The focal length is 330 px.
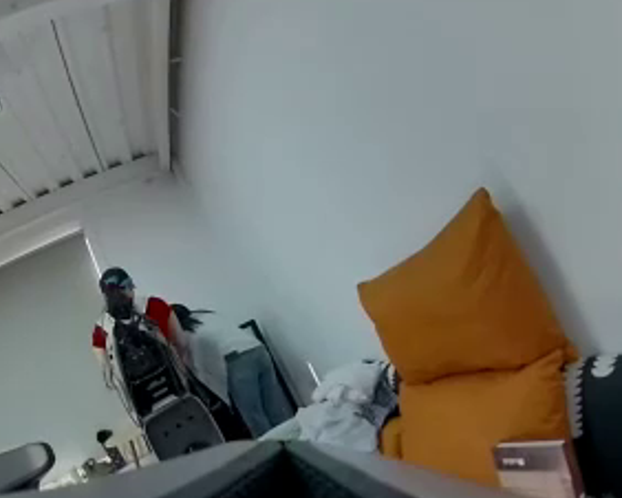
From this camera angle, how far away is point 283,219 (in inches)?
60.62

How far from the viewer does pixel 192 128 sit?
7.114ft

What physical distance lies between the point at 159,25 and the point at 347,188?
1.436 meters

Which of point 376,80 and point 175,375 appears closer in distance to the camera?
point 376,80

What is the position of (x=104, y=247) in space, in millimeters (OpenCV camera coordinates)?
(-1744, -34, 2513)

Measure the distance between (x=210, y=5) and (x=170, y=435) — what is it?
1991 millimetres

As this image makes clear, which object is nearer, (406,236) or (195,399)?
(406,236)

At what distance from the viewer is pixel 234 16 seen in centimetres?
118.8

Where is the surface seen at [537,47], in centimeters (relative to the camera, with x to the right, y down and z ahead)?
(38.2, -34.4, 46.5)

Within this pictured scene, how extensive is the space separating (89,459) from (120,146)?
2.639 m

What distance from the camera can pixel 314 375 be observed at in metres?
2.007

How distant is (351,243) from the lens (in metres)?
1.155

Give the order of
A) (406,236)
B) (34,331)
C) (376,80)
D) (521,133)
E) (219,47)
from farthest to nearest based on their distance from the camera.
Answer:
(34,331)
(219,47)
(406,236)
(376,80)
(521,133)

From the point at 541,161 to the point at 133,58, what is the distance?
2.251 metres

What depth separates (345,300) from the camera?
4.393 feet

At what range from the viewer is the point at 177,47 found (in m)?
1.818

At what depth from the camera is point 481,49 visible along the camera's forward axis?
1.796ft

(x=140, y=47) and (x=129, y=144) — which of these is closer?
(x=140, y=47)

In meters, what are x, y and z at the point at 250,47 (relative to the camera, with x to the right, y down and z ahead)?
(-0.227, -0.798, 1.198)

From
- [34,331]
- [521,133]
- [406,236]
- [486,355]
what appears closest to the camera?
[521,133]

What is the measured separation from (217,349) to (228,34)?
1.597m

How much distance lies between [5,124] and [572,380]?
2.828 meters

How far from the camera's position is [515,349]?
0.574 metres
